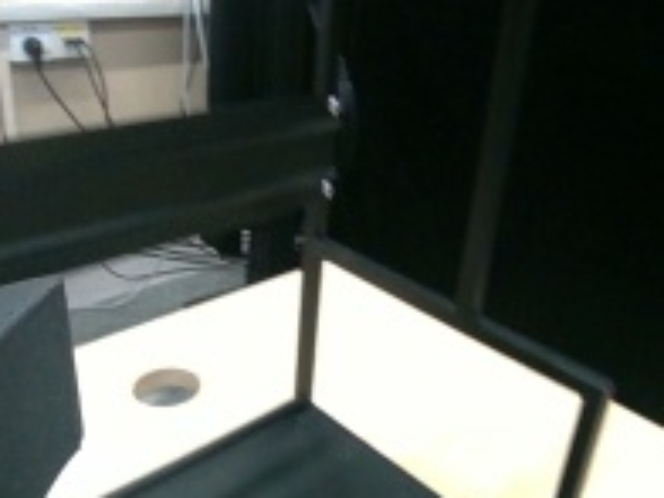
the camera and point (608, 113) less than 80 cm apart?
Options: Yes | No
No

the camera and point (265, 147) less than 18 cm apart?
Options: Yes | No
No

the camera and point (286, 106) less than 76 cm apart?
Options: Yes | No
Yes

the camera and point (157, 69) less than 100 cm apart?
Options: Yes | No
No

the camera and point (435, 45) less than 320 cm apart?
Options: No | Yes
Yes

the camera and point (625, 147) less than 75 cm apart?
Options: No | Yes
No

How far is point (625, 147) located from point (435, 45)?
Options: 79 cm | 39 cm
39 cm

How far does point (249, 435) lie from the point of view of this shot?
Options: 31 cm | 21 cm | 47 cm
47 cm

